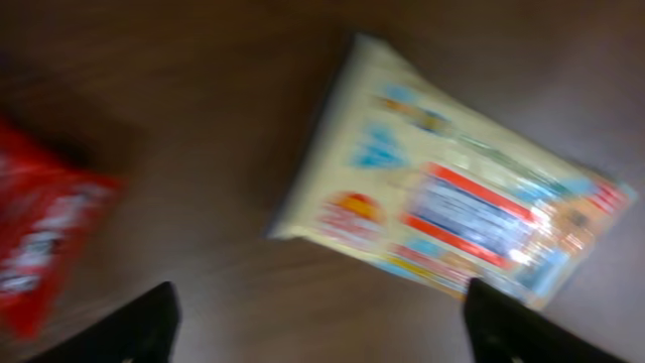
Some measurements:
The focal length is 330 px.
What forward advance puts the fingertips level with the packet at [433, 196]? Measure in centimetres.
About 10.7 cm, forward only.
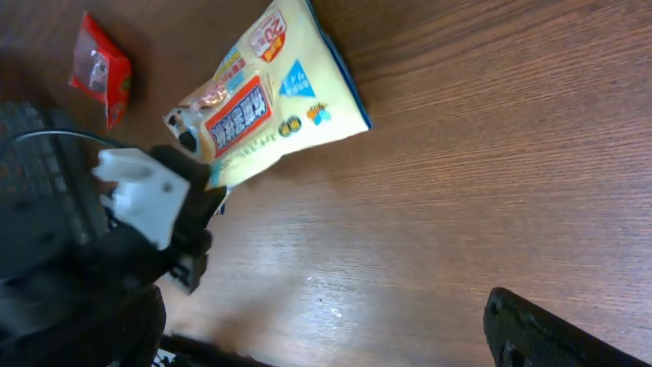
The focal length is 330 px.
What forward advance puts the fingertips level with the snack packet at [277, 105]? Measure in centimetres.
About 20.8 cm, forward only.
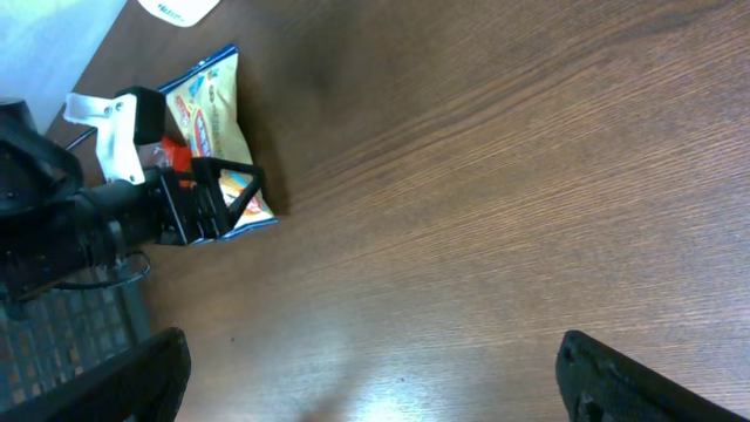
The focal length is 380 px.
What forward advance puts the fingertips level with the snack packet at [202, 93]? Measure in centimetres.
About 39.3 cm, forward only.
